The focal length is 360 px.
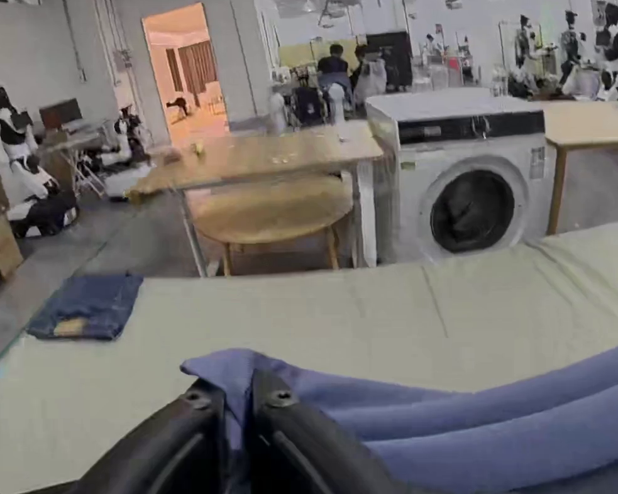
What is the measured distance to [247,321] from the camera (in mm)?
746

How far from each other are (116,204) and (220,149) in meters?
2.37

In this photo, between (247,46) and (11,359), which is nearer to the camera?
(11,359)

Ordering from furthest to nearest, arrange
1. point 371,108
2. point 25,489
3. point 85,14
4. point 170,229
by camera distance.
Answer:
point 85,14, point 170,229, point 371,108, point 25,489

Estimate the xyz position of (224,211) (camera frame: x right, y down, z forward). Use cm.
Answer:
(-40.4, -17.0, 167.4)

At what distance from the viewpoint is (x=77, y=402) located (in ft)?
1.74

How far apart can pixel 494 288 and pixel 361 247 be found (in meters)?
0.90

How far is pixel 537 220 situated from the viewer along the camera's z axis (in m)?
1.26

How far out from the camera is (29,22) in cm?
339.5

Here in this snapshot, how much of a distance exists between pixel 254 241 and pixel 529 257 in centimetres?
95.2

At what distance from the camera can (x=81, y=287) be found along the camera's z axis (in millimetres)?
811

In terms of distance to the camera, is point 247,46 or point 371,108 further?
point 247,46

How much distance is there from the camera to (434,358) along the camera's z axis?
0.60 meters

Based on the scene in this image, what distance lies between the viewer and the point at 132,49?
4.94m

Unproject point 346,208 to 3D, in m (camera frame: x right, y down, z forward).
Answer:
(0.161, -0.160, 1.531)

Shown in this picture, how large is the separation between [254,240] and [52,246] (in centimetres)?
230.8

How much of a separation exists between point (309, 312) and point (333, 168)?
24.44 inches

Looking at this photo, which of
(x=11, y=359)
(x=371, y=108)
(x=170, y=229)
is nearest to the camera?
(x=11, y=359)

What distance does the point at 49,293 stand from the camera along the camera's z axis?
6.195 feet

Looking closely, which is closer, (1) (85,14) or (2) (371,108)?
(2) (371,108)

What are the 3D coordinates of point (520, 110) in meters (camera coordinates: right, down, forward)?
(0.747, -0.438, 1.056)

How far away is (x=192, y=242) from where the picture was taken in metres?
1.61

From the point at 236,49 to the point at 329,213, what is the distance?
4.89 m
